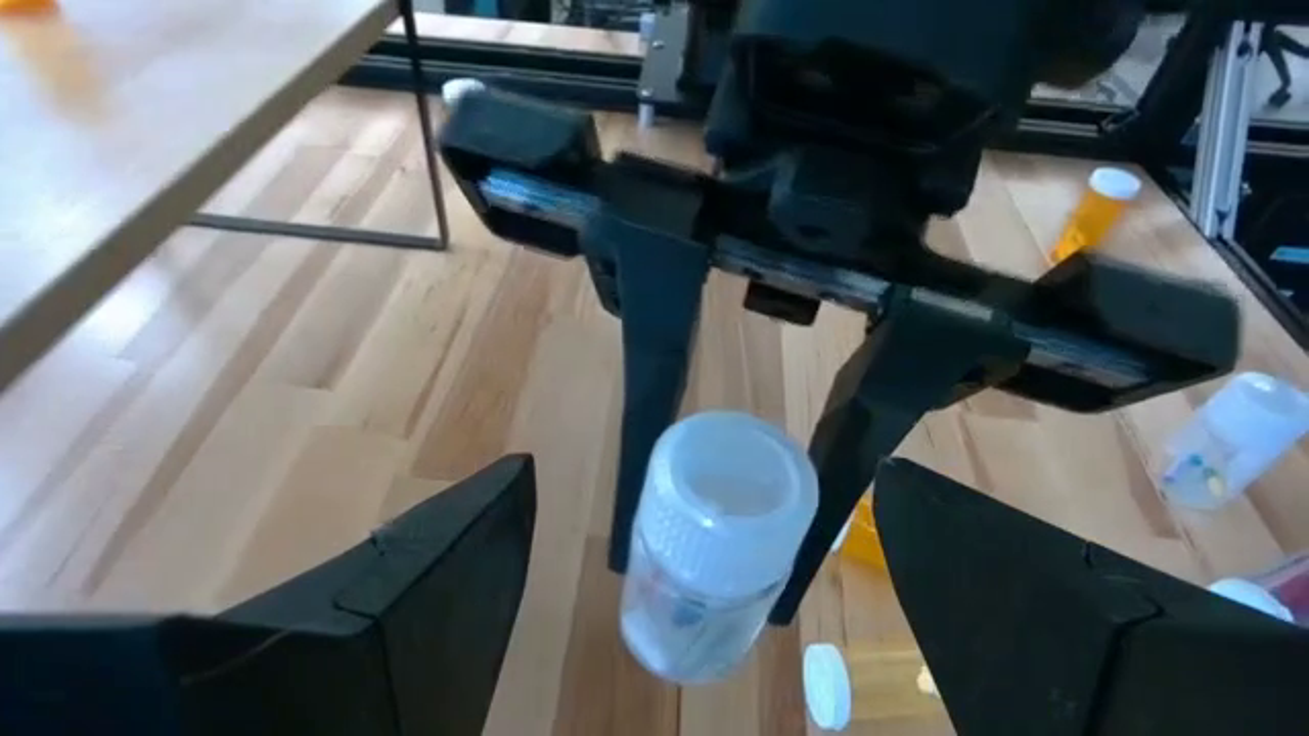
Would pulling the yellow bottle @ (x=1115, y=185) toward the white cap @ (x=729, y=493) mean dragging it to the left in the image?
=> yes
Which side edge of the image does the yellow bottle @ (x=1115, y=185) fail to be nearer to than the white cap @ (x=729, y=493), right or left?
=> left
Which wording, farther from or closer to, turns 'the white cap @ (x=729, y=493) is ___ the lens than the yellow bottle @ (x=1115, y=185)' into a correct statement?
=> closer to
